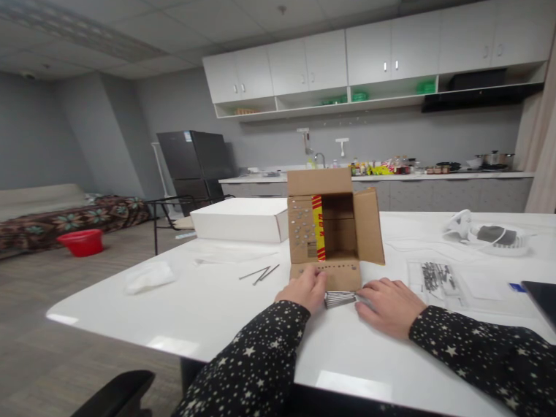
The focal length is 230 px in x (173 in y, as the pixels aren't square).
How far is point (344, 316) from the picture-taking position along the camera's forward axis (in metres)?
0.374

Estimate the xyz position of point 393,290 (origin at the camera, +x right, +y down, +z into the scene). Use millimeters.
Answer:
(190, 184, 351)

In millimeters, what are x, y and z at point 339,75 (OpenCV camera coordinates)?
(582, -1694, 2083)

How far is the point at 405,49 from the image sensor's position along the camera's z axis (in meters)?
1.705

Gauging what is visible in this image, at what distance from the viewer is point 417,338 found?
0.279m

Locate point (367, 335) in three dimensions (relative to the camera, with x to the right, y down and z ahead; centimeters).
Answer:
(13.1, 25.0, 32.4)

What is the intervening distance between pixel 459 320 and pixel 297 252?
1.095 feet

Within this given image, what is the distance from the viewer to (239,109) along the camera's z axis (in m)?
2.850

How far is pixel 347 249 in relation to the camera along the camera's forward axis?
646 mm

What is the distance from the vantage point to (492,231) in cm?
48.7

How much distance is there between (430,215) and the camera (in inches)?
30.72

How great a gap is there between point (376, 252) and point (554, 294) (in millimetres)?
333

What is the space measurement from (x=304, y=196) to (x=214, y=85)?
3.014 metres

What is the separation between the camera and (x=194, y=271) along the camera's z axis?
655mm

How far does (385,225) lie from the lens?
0.746 metres

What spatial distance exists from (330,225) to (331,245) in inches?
3.13

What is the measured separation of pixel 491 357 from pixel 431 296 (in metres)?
0.177

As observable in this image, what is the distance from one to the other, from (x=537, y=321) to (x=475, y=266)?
0.183 m
